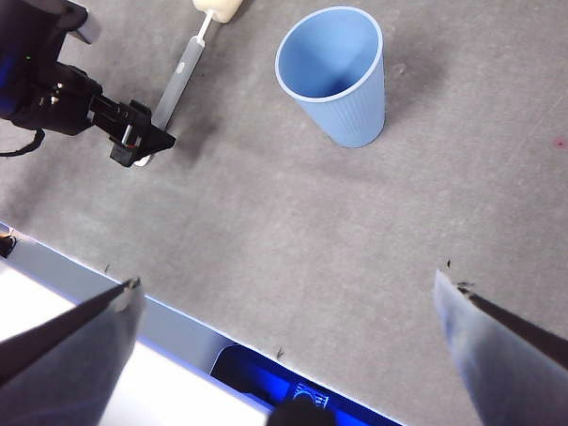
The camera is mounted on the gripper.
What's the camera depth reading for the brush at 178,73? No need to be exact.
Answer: Maybe 19 in.
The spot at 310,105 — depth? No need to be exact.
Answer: Maybe 13 in.
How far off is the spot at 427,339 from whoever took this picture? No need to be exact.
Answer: Roughly 13 in from the viewpoint.
